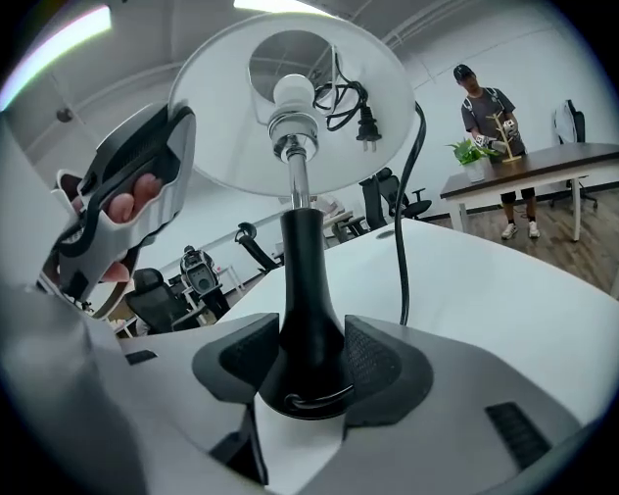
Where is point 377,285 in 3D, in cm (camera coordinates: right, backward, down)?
(11.2, -22.8, 6.3)

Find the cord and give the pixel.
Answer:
[399, 215]

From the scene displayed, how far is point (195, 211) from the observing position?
363.2 cm

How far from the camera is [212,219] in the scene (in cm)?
387.5

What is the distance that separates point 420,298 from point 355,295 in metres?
0.102

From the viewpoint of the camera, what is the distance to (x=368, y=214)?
1538 mm

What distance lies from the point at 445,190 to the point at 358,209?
295.0 cm

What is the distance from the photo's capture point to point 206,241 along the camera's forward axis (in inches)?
149.56

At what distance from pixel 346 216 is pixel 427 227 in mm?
1681

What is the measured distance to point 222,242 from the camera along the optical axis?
402.7 cm

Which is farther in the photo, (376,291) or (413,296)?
(376,291)

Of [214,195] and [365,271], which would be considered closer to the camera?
[365,271]

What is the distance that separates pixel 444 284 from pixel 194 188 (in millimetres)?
5242

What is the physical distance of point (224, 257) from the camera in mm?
4022

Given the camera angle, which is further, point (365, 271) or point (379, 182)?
point (379, 182)

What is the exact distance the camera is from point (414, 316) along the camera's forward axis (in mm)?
137

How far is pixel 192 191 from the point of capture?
3538mm

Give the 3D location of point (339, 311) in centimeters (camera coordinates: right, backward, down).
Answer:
(4.5, -21.3, 9.7)
